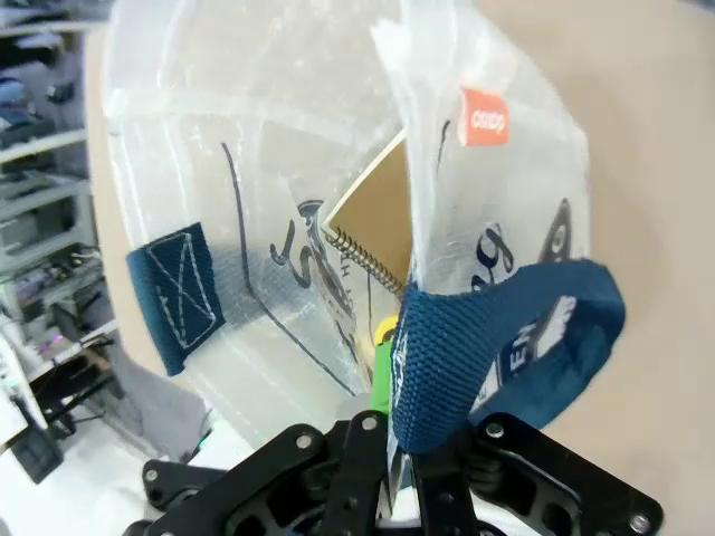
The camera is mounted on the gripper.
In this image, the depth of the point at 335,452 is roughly 10 cm.
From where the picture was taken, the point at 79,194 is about 179 cm away.
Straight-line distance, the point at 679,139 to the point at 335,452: 34 cm.
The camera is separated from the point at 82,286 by 211 cm.
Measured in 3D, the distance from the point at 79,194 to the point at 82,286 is 64 cm.
